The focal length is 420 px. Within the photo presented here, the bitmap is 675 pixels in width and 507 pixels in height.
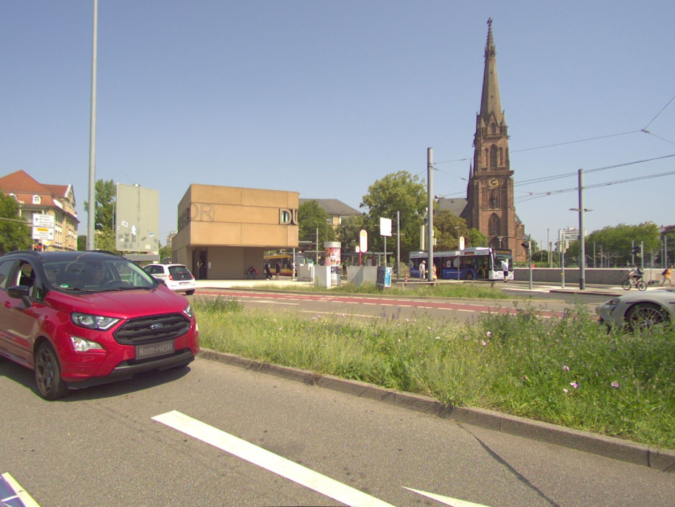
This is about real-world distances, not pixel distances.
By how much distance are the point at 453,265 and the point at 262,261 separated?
17976 mm

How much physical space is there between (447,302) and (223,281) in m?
23.9

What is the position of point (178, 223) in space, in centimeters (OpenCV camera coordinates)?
(-1649, -305, 4248)

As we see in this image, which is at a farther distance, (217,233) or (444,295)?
(217,233)

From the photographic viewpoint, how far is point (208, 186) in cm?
3319

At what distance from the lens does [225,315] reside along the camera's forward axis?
872cm

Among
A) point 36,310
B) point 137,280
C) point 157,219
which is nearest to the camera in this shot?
point 36,310

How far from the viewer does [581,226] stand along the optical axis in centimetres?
2651

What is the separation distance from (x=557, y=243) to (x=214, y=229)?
82.1 feet

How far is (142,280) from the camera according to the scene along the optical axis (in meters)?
6.02

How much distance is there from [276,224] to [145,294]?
101 ft

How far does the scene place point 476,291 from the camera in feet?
57.7

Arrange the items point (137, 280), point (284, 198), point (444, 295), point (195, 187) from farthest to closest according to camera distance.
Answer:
1. point (284, 198)
2. point (195, 187)
3. point (444, 295)
4. point (137, 280)

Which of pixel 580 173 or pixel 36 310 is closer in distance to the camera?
pixel 36 310

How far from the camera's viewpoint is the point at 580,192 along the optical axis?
26580 millimetres

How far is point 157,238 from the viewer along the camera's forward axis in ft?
35.5

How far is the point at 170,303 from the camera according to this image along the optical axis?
5061 mm

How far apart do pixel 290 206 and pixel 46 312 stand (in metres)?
32.1

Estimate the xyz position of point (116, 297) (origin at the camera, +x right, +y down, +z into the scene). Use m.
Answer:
(-2.59, 0.50, 4.75)

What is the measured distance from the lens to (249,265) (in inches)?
1514

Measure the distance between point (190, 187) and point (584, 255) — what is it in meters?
27.9

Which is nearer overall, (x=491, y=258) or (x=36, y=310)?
(x=36, y=310)

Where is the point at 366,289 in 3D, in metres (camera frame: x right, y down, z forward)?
(1.32, 1.62, 19.59)
